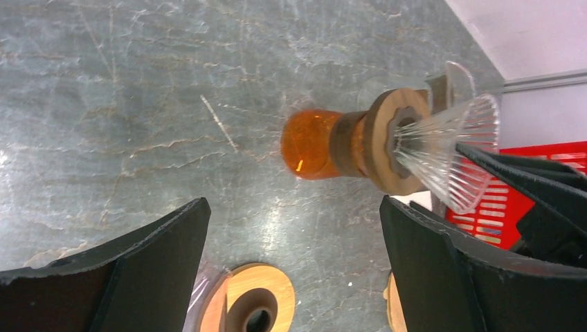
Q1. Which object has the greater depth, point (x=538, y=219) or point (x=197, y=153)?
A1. point (x=197, y=153)

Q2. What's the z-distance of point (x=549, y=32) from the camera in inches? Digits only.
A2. 24.3

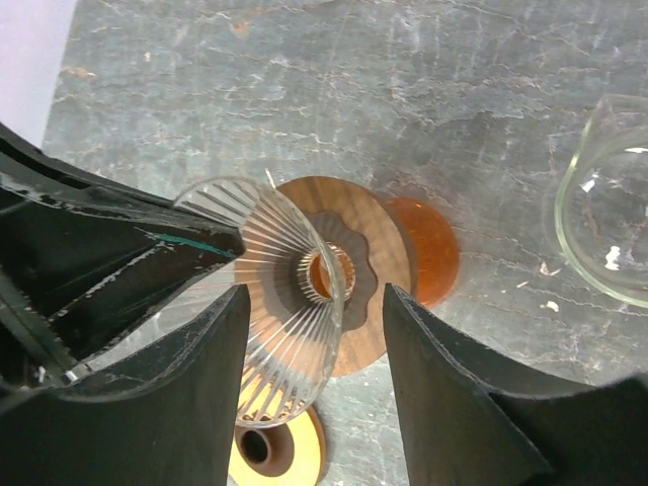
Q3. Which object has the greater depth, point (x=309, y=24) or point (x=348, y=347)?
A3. point (x=309, y=24)

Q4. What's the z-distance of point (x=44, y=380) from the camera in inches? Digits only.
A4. 5.9

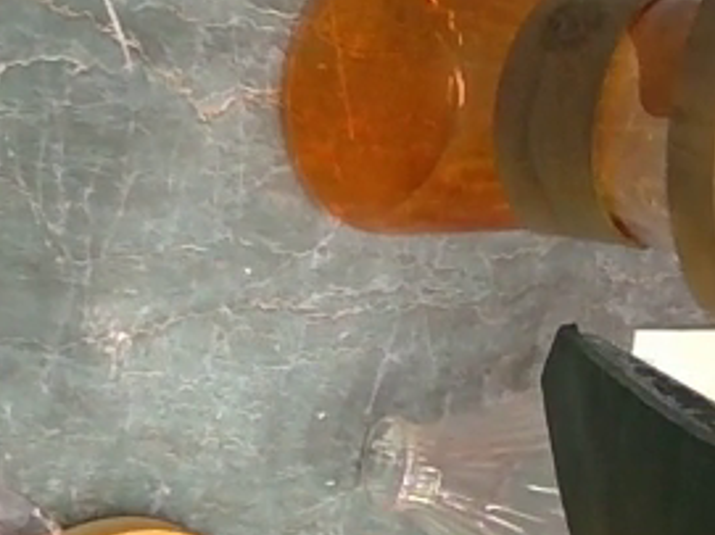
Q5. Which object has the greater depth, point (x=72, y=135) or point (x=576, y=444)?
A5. point (x=72, y=135)

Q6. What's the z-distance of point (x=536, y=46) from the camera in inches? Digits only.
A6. 11.7

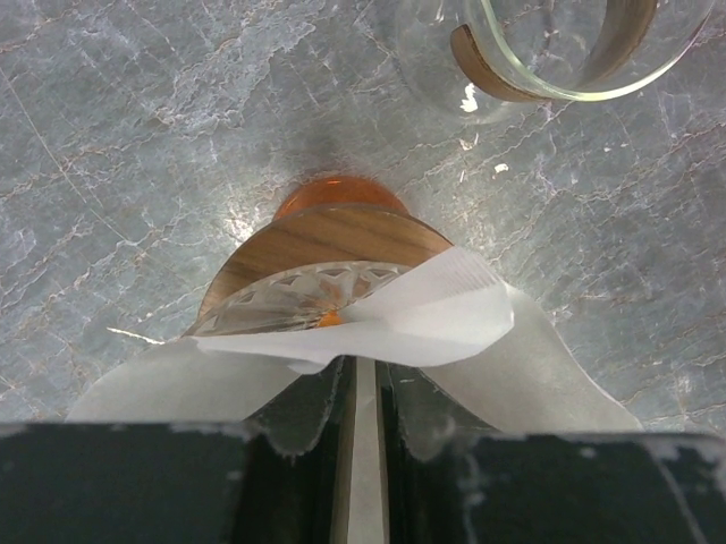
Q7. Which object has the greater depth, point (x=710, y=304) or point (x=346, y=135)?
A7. point (x=710, y=304)

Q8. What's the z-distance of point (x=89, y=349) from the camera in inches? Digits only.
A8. 12.0

